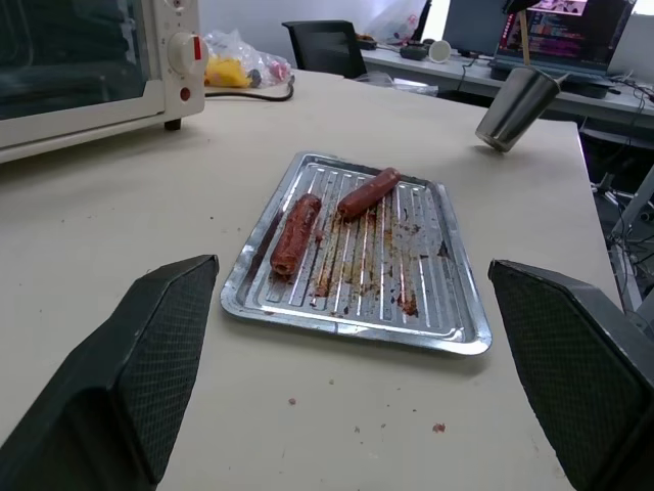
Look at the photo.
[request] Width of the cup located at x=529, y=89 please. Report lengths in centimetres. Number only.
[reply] 5
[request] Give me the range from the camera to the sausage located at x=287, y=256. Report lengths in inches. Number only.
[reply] 9
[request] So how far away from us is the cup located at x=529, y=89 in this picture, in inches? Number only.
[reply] 18
